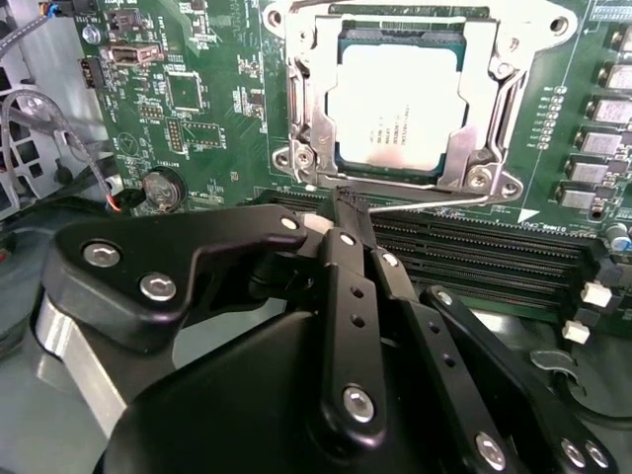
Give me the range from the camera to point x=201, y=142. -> 18.3 cm
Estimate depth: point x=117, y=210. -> 19.8 cm
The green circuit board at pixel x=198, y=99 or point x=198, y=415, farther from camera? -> the green circuit board at pixel x=198, y=99
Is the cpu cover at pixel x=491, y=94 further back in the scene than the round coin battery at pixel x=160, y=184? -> no
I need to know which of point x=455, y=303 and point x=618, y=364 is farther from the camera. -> point x=618, y=364
